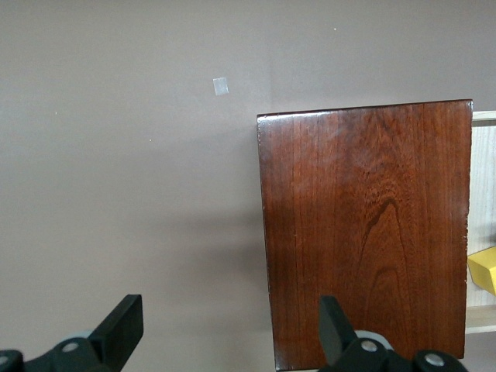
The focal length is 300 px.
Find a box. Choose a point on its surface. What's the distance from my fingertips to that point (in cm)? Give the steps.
Where the fingertips would meet: pixel (231, 302), depth ≈ 16.4 cm
Box: pixel (363, 232), depth ≈ 37.5 cm
Ahead = object depth − fingertip depth = 37.5 − 16.4 = 21.1 cm
Right of the fingertips ≈ 15.2 cm
Down from the fingertips ≈ -0.8 cm
Distance = √(ahead² + right² + down²) = √(21.1² + 15.2² + (-0.8)²) = 26.0 cm
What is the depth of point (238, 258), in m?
0.600
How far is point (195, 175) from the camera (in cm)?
57.7
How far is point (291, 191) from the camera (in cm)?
36.7
